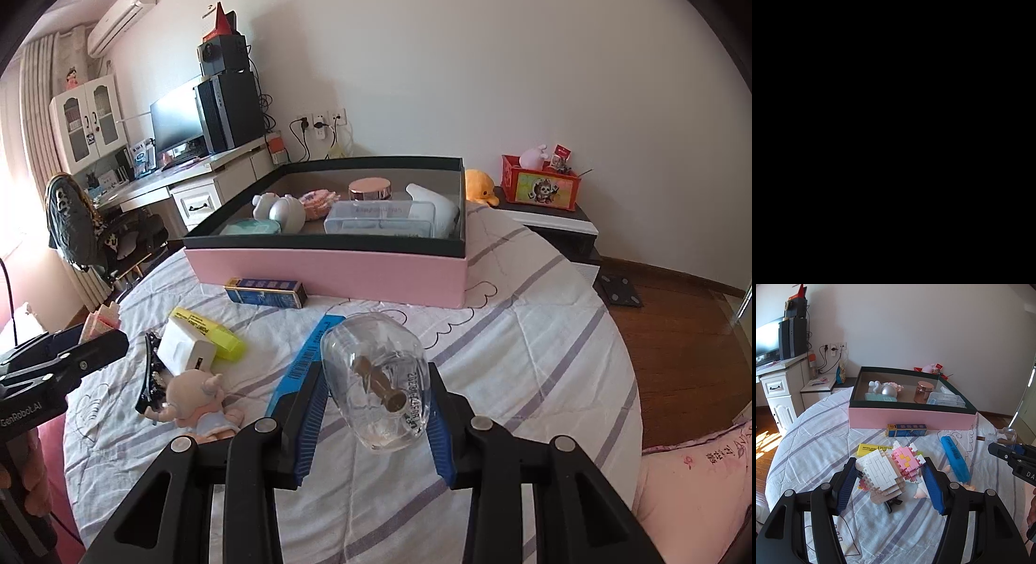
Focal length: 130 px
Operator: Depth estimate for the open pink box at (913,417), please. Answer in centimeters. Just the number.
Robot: 25.4
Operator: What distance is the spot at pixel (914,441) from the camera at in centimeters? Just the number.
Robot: 24.7
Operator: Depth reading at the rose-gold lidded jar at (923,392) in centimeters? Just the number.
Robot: 33.2
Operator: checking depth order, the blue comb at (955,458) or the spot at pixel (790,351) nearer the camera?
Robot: blue comb at (955,458)
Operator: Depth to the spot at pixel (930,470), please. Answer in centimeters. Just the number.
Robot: 9.6
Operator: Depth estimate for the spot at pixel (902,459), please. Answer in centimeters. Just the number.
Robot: 10.3
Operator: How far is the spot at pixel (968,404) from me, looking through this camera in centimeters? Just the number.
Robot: 30.1
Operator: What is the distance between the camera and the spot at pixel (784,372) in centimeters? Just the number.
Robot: 64.2
